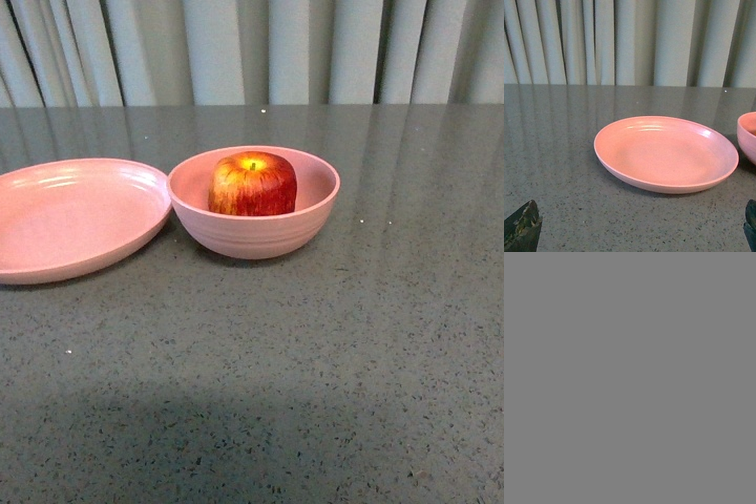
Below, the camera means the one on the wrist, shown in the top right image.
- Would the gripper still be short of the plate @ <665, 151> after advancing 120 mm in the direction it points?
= Yep.
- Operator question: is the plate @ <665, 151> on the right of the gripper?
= Yep.
